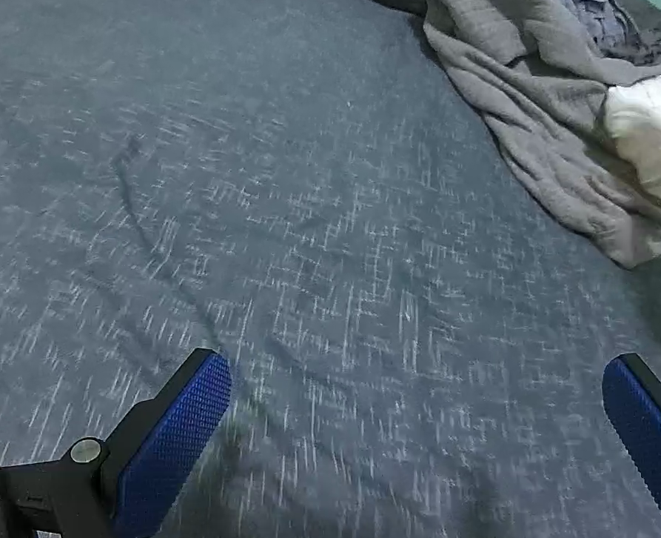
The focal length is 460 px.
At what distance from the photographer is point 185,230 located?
0.762 ft

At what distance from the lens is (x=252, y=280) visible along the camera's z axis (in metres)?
0.225

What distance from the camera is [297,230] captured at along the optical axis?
0.838 feet

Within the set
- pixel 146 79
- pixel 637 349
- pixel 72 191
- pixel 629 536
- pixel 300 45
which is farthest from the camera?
pixel 300 45

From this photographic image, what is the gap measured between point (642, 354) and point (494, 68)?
1.104 feet

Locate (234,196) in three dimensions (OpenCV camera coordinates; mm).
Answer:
(-57, -40, 259)

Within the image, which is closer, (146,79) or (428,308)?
(428,308)

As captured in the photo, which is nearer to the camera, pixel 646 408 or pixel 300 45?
pixel 646 408

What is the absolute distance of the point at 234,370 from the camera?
19.1 centimetres

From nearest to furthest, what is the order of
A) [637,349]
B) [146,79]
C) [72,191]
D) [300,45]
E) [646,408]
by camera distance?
[646,408] → [72,191] → [637,349] → [146,79] → [300,45]

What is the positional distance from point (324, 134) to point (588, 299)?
0.228 m

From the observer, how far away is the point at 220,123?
0.981 feet

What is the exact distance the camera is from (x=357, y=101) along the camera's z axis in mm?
368

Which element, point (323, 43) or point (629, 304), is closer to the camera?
point (629, 304)

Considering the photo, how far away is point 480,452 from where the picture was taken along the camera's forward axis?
0.638 feet

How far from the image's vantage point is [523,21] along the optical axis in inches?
16.71

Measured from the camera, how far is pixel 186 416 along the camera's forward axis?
0.098 metres

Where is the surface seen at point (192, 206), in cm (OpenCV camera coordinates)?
(-7.8, -3.3, 24.5)

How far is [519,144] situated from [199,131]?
0.284 meters

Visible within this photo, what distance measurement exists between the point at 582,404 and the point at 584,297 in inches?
3.74

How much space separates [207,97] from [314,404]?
0.237 metres

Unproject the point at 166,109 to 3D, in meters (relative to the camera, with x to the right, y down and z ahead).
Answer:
(-0.120, -0.107, 0.293)

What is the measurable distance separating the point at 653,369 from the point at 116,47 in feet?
1.623
